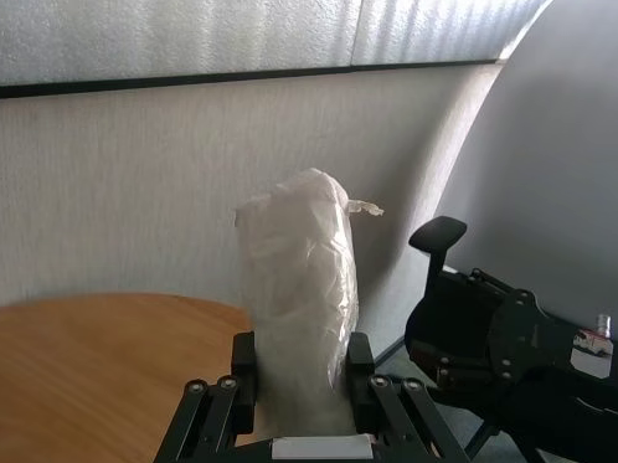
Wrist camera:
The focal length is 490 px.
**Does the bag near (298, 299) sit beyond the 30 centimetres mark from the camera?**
no

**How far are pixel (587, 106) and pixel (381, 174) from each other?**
48.7 centimetres

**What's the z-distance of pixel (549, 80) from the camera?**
117.6 centimetres

